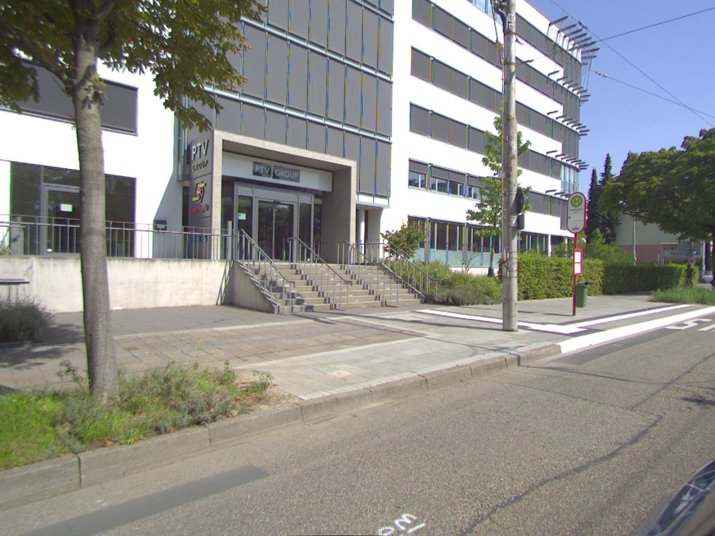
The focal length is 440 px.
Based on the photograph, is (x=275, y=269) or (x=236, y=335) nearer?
(x=236, y=335)

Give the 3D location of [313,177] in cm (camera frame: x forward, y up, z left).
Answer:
(1878, 371, 185)

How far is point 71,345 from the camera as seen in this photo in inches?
269

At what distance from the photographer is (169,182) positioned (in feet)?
52.8

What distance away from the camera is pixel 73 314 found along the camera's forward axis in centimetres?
993

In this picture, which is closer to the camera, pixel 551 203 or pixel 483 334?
pixel 483 334

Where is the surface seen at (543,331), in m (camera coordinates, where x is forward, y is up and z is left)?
(9.69, -1.31, -3.99)

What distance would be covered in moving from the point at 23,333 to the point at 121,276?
447 cm

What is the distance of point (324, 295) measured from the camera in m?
13.2

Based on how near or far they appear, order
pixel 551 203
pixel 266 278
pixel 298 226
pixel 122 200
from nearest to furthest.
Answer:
1. pixel 266 278
2. pixel 298 226
3. pixel 122 200
4. pixel 551 203

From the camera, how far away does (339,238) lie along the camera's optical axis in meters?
19.3

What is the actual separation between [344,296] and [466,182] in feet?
59.1

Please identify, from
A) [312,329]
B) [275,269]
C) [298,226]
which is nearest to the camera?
[312,329]

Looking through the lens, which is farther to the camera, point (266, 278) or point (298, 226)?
point (298, 226)

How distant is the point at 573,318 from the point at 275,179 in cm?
1153

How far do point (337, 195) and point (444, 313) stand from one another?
8935 mm

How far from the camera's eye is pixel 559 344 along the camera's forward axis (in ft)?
27.9

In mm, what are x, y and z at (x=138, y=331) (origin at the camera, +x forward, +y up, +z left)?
(8031, -1129, 4034)

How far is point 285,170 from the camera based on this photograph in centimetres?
1779

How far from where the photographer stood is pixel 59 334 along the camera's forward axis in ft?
24.7

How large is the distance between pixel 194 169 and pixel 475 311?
10.8m

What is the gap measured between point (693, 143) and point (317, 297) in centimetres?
2458

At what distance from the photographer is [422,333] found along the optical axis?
29.6 feet
